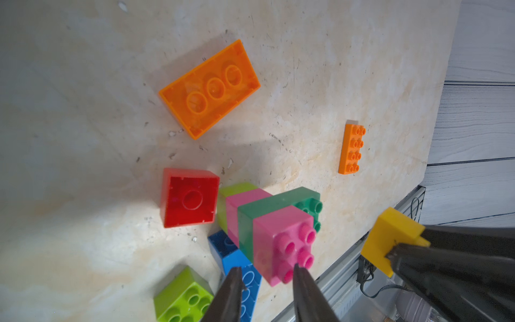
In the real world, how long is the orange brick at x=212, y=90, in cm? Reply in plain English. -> Measured end to end, the orange brick at x=212, y=90 is approximately 6.2 centimeters.
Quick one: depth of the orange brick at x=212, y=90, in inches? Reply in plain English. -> Relative to the camera, the orange brick at x=212, y=90 sits at a depth of 4.7 inches.
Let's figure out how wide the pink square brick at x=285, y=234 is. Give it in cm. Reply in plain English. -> From the image, the width of the pink square brick at x=285, y=234 is estimated at 3.2 centimeters.
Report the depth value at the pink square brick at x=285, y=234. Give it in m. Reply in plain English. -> The pink square brick at x=285, y=234 lies at roughly 0.091 meters from the camera.
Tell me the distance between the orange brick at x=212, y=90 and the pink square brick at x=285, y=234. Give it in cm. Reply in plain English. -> The actual distance between the orange brick at x=212, y=90 and the pink square brick at x=285, y=234 is close to 9.6 centimeters.
